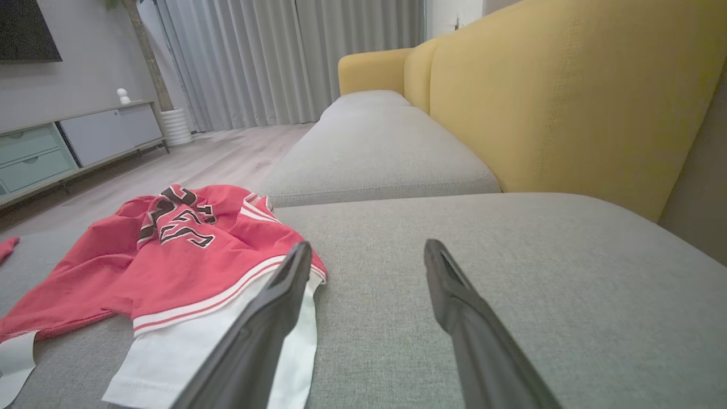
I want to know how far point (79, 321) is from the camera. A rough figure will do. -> 23 centimeters
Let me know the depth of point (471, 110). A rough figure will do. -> 83 centimeters
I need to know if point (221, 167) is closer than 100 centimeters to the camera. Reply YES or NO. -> NO
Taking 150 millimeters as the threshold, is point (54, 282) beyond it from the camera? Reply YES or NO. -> YES
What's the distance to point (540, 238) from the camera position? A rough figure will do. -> 30 centimeters
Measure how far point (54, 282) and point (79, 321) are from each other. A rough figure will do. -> 7 centimeters
